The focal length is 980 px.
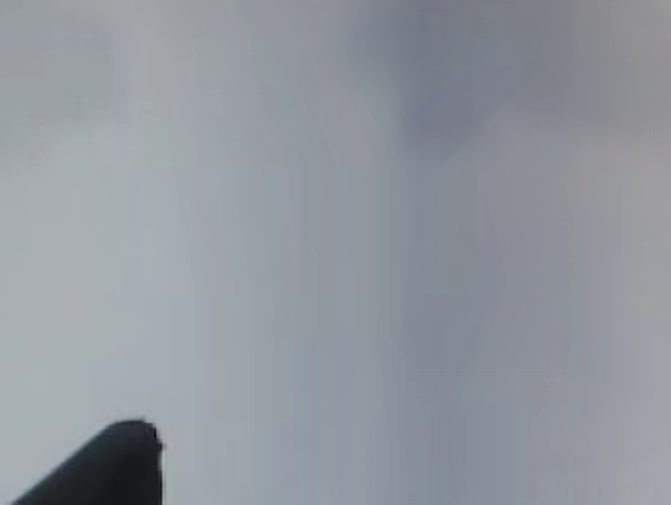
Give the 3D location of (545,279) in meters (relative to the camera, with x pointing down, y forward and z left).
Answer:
(0.008, 0.297, -0.064)

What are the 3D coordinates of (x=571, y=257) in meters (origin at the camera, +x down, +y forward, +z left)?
(0.002, 0.297, -0.072)

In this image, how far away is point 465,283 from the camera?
29.4 centimetres

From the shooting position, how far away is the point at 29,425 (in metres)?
0.283

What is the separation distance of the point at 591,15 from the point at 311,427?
5.89 inches

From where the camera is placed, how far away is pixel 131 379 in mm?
285

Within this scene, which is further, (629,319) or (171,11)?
(629,319)

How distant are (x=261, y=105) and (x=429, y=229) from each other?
61 millimetres

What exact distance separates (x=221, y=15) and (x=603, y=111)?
11.7 centimetres

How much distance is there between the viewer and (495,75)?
0.953 ft

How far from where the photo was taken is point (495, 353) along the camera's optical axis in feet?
0.973

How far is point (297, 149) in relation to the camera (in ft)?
0.937

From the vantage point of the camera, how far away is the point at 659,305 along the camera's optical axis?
30.2cm

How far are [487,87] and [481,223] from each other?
41mm

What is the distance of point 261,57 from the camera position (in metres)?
0.283

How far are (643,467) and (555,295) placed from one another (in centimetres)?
6.2

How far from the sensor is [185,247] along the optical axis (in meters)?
0.284

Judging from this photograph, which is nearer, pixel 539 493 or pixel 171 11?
pixel 171 11

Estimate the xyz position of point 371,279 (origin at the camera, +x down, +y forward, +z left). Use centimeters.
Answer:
(0.8, 29.1, -1.1)

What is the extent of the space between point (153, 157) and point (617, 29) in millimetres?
144
